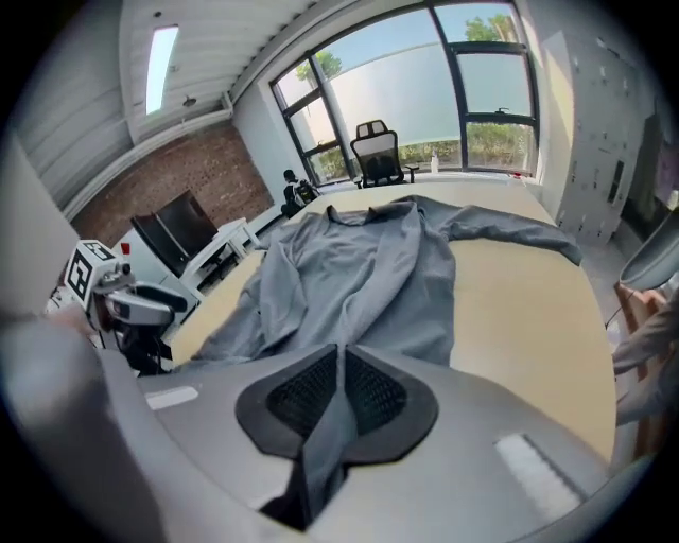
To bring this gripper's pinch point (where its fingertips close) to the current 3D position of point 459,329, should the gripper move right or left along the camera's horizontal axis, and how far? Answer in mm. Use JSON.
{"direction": "right", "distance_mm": 164}

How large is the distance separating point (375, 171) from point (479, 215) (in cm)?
160.6

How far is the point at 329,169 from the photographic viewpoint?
2.568 meters

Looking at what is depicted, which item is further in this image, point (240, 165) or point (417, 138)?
point (240, 165)

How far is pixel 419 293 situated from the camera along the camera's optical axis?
0.230 m

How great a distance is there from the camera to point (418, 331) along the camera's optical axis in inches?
7.70

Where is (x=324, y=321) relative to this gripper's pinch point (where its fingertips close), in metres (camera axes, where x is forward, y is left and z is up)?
(0.141, 0.026, -0.034)

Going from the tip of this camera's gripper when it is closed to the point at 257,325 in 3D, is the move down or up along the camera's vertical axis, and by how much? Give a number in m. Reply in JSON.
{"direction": "down", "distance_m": 0.062}

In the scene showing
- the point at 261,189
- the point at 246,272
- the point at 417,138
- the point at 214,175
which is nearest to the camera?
the point at 246,272

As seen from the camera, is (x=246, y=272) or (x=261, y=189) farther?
(x=261, y=189)

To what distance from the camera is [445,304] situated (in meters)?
0.211

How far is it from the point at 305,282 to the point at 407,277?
21.5 centimetres

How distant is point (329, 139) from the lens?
213.5 centimetres

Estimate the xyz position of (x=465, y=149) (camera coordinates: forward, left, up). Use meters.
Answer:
(1.340, -1.414, 1.394)

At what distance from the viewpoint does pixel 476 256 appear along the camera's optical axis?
25.2 centimetres

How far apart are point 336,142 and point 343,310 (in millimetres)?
2738

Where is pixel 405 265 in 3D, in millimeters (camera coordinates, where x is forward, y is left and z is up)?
(258, -103, 4)

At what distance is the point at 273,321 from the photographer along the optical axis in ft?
0.901

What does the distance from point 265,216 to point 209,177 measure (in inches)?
55.40

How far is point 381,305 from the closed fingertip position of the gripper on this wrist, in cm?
12.9

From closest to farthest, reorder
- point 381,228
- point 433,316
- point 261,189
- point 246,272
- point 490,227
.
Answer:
point 433,316 < point 490,227 < point 381,228 < point 246,272 < point 261,189

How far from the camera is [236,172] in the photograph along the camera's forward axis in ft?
8.387

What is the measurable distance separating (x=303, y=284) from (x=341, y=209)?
39.4 centimetres

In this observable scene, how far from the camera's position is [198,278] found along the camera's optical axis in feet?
7.589

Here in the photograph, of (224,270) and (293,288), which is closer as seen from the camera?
(293,288)

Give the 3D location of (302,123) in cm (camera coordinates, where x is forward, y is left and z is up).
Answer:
(207.5, 69.2, 240.1)

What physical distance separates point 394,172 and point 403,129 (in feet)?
2.391
